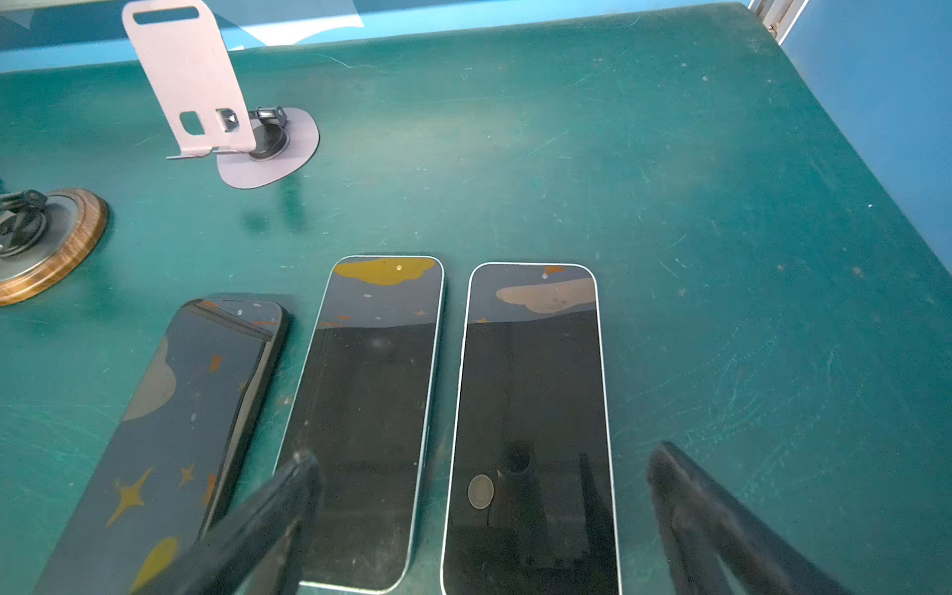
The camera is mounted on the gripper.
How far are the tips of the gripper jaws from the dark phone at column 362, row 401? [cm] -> Estimated at 9.9 centimetres.
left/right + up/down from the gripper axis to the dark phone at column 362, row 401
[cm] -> It's 5.9 centimetres to the left and 4.6 centimetres down in the gripper's frame.
